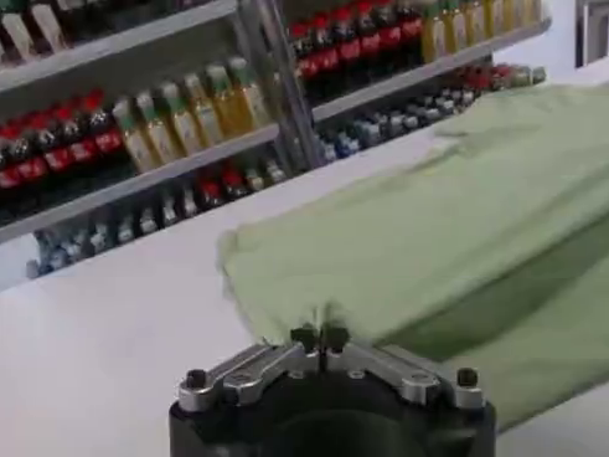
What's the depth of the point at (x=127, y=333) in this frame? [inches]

about 13.9 inches

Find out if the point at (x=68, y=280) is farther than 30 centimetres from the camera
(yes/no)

yes

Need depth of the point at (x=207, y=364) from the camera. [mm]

about 290 millimetres

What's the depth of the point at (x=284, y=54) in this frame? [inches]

about 42.9 inches

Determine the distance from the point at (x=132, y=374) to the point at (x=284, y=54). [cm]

about 97.7 centimetres

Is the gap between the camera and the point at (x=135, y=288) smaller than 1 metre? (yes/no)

yes

